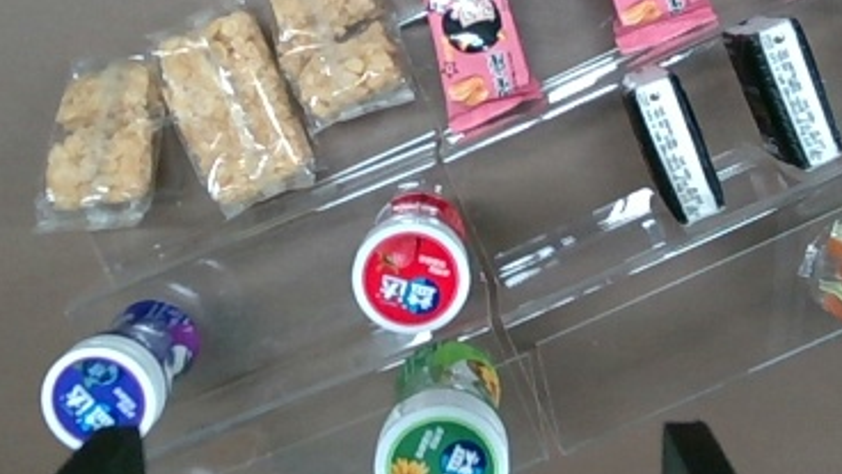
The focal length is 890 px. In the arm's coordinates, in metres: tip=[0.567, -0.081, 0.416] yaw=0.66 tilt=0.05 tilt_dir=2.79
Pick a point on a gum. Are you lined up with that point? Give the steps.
Gum: pixel (442, 459)
Going straight down, the gripper lands at: (474, 155)
Offset right in the image: about -0.010 m
Offset up in the image: about -0.097 m
Image right, in the arm's axes = (cos(yaw), sin(yaw)) = (cos(0.66), sin(0.66)) = (0.790, 0.613)
Image up, in the arm's axes = (-sin(yaw), cos(yaw)) = (-0.613, 0.790)
Move = offset right * image right + offset up * image up = -0.010 * (0.790, 0.613) + (-0.097) * (-0.613, 0.790) = (0.052, -0.083) m
Goal = tip + move = (0.567, -0.081) + (0.052, -0.083) = (0.619, -0.164) m
Length of the move = sqrt(0.052^2 + (-0.083)^2) = 0.098 m
Lined up (within 0.02 m)? 0.098 >= 0.02, so no
